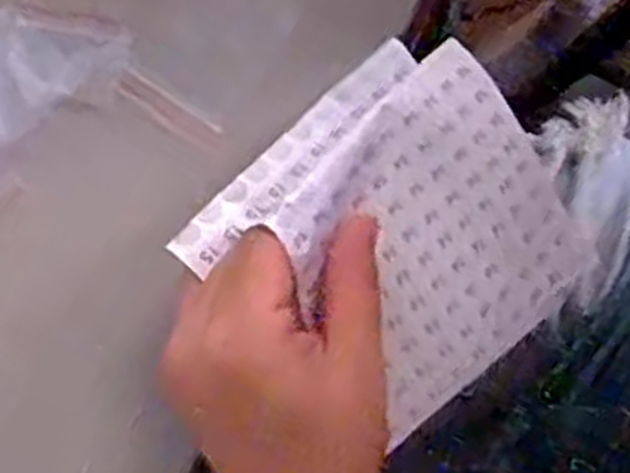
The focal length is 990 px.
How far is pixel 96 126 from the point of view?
0.408 meters

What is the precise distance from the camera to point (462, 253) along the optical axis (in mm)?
383

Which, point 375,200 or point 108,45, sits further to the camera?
point 108,45

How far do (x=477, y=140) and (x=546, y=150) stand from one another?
0.562ft

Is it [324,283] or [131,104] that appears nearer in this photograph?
[324,283]

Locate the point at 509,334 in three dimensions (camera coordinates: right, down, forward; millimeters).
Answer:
(78, 39, 397)

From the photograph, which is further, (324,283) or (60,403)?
(60,403)

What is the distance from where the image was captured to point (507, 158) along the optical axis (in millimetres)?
394

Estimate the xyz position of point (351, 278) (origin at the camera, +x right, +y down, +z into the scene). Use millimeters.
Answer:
(13, 15, 351)

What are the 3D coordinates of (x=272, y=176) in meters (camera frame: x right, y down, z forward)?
(-0.016, -0.022, 0.367)

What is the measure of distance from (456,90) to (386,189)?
0.053 metres

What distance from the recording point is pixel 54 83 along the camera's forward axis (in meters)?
0.407

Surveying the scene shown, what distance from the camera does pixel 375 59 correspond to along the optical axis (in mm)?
392

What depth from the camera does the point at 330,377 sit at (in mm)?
337

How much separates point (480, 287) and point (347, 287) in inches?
2.66

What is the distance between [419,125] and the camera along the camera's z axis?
37.5 cm

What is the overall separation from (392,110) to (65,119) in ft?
0.449

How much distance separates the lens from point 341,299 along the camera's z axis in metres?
0.346

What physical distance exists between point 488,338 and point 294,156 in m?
0.106

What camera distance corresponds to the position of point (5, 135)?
0.404 meters

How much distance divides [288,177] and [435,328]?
0.081m
